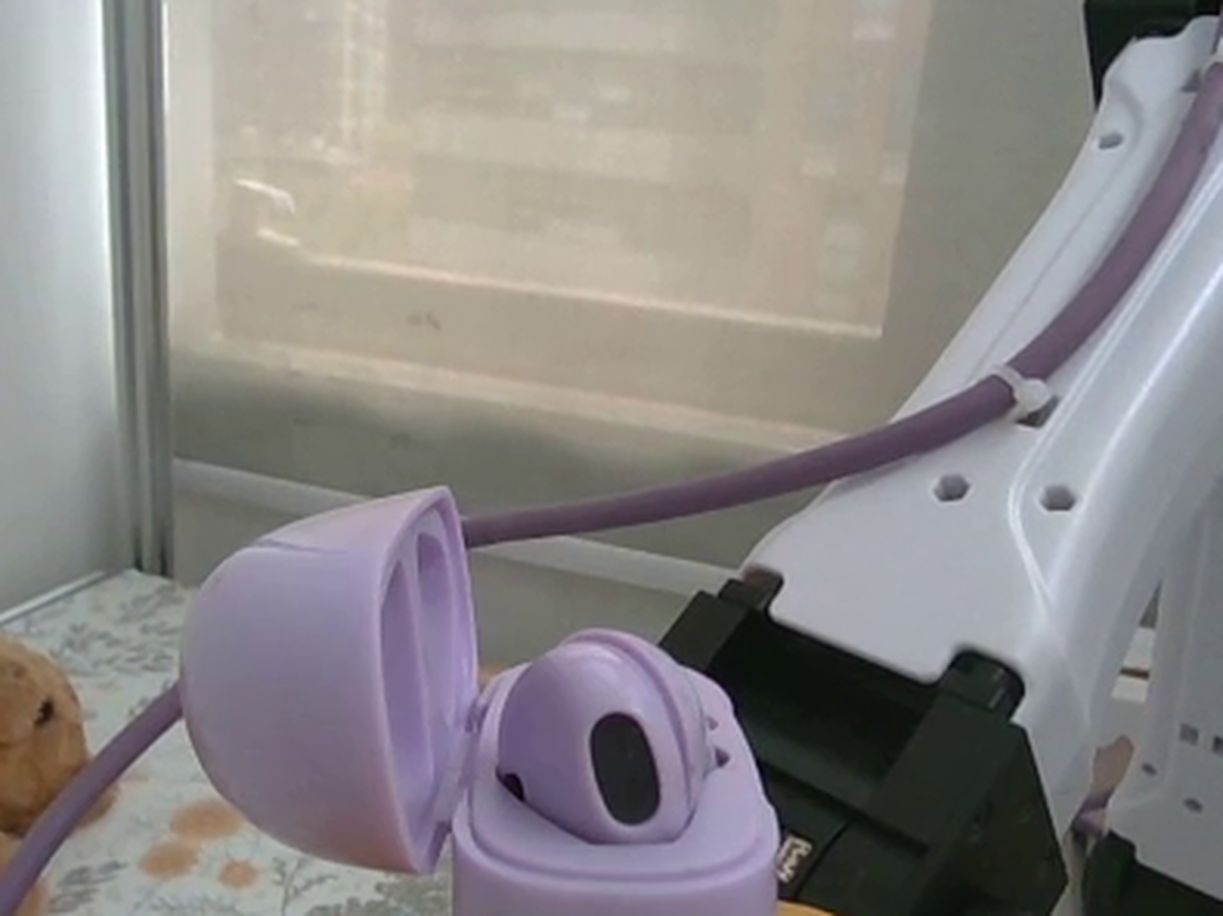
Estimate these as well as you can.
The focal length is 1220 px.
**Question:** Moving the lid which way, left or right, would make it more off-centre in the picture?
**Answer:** left

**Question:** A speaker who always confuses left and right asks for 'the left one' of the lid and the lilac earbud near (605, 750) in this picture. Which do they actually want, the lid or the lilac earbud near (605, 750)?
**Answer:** the lilac earbud

